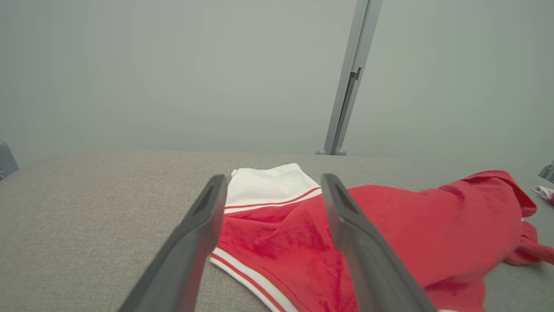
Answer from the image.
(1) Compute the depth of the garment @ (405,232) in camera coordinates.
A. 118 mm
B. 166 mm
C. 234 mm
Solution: C
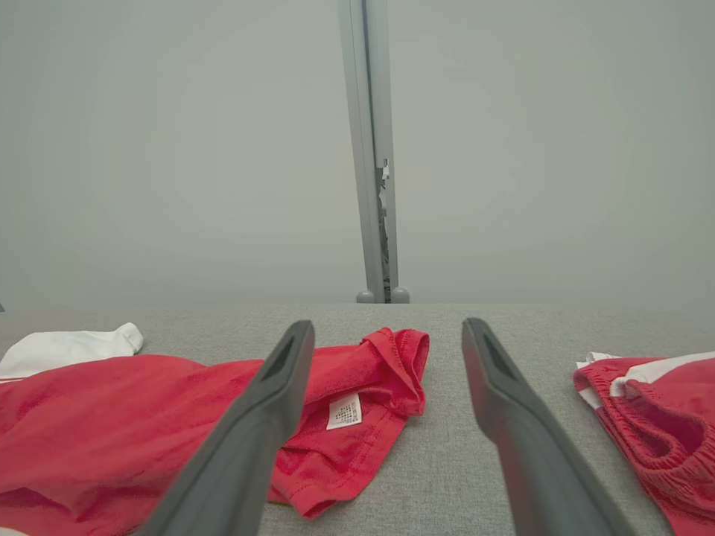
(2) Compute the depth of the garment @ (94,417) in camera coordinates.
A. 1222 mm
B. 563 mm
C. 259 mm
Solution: C
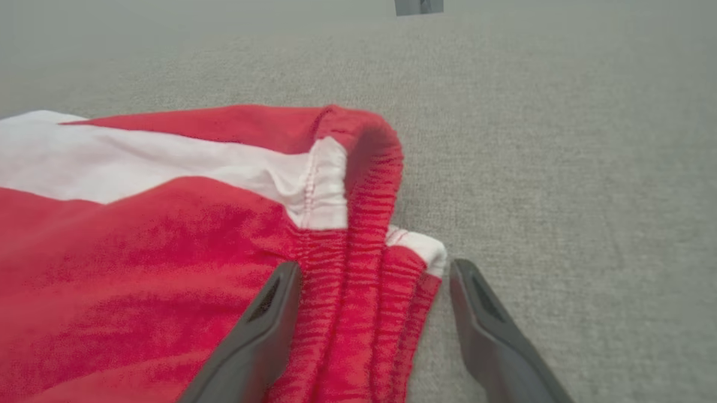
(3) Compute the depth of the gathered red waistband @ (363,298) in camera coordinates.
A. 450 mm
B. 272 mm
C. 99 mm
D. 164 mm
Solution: C
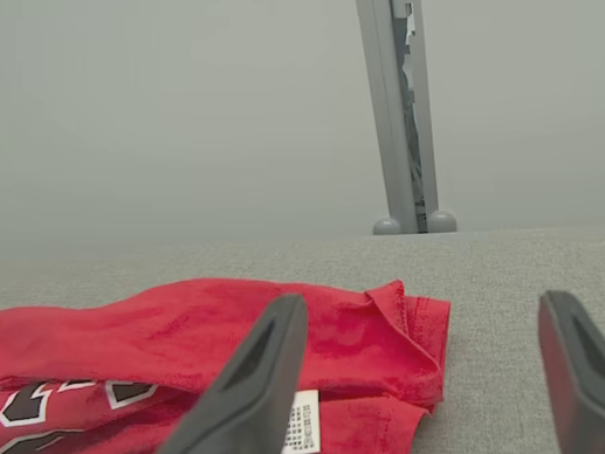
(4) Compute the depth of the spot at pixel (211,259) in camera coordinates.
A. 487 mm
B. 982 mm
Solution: A
